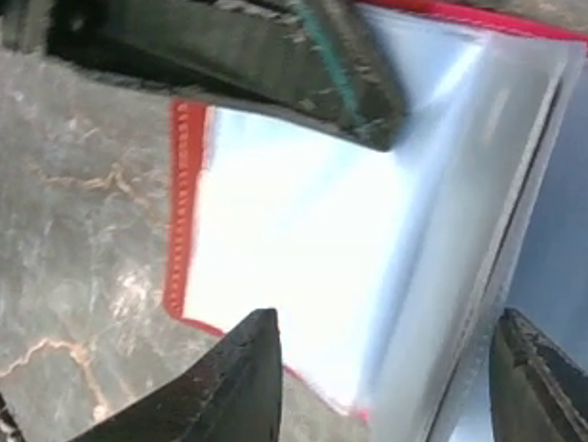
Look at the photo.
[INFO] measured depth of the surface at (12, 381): 33.6 centimetres
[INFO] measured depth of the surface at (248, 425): 10.8 centimetres
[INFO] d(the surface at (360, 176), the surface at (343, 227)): 1.4 centimetres
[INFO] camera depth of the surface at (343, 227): 20.6 centimetres
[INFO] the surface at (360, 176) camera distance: 20.1 centimetres
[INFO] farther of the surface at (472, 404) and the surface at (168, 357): the surface at (168, 357)
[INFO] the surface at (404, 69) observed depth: 18.8 centimetres
